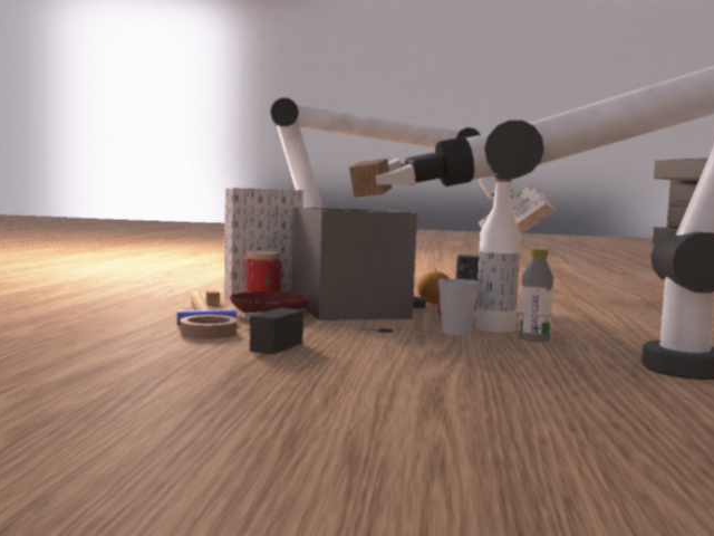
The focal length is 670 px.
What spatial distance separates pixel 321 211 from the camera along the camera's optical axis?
132.4cm

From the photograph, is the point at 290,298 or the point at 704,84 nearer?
the point at 704,84

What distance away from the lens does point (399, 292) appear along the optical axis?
4.553ft

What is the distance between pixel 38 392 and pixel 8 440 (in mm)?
164

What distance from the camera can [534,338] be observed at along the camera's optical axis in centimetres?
121.4

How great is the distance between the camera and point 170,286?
1763 millimetres

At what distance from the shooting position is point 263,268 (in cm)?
150.8

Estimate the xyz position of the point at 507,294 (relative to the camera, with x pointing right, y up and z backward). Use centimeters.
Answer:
(28.4, -5.0, -129.0)

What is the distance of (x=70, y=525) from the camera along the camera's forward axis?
48.4 centimetres

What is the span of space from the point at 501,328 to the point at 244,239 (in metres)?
0.63

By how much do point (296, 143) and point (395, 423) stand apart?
1095 millimetres

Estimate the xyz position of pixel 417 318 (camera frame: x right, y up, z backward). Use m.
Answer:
(0.126, -0.106, -1.408)

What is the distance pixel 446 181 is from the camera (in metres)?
1.06

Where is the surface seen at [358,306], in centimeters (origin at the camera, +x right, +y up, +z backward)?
(0.3, -7.8, -136.6)

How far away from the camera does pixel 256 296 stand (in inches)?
56.92

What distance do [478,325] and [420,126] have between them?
69.3 centimetres

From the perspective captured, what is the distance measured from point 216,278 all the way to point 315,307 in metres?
0.67

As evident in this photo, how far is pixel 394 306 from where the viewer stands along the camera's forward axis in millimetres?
1388

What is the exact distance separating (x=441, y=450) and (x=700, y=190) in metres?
0.61
